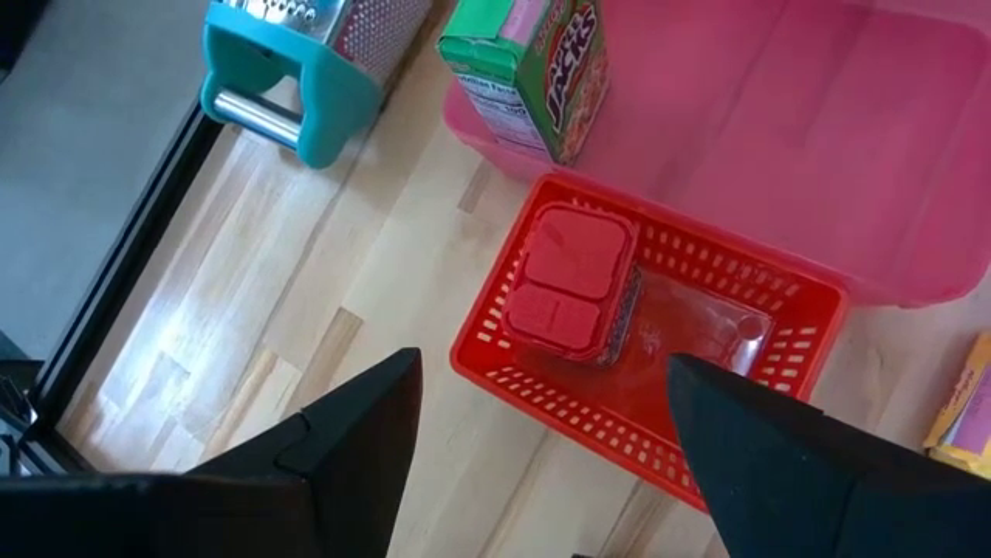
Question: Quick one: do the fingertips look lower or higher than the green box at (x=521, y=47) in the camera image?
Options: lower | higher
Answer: lower

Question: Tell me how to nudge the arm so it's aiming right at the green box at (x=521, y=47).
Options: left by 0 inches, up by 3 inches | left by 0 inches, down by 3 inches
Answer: left by 0 inches, up by 3 inches

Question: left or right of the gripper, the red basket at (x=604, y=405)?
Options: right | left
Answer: right

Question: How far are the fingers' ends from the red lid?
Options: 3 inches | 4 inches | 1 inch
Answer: 4 inches

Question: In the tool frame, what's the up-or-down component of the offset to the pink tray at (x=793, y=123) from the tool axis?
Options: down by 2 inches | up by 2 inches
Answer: up by 2 inches

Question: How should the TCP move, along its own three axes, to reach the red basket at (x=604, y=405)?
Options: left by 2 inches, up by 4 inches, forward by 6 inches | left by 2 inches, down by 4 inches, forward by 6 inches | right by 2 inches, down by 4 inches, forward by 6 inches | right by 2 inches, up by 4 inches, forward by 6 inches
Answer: right by 2 inches, down by 4 inches, forward by 6 inches

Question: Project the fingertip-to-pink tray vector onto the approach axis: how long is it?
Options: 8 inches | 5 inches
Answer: 8 inches

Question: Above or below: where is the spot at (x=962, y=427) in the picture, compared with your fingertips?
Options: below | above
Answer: below

